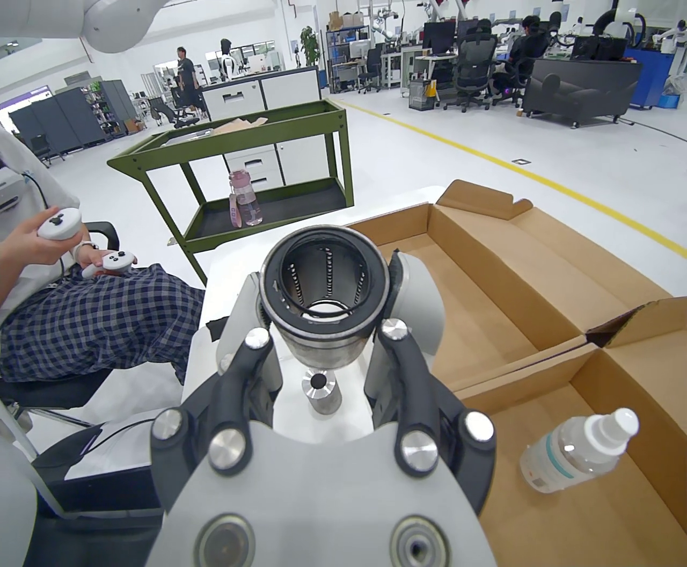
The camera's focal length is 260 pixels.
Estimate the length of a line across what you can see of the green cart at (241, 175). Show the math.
Physical size ≈ 67.0 cm
Edge pixels: (162, 218), (346, 120)
Size in the image = √((346 − 162)² + (218 − 120)²) = 208 px
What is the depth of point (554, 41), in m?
2.626
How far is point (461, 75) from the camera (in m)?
3.335
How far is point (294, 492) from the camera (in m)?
0.051
